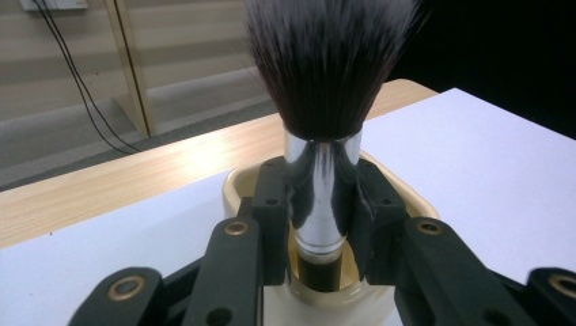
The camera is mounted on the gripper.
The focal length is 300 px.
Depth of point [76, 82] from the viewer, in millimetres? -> About 1085 mm.
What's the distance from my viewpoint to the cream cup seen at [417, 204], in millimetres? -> I'd estimate 136 mm.
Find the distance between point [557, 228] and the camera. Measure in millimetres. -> The camera is 282 mm from point [557, 228].
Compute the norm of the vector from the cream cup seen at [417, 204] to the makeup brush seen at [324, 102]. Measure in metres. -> Close to 0.091 m.
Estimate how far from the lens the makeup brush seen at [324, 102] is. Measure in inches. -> I'd estimate 2.8 in.
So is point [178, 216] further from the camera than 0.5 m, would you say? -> No
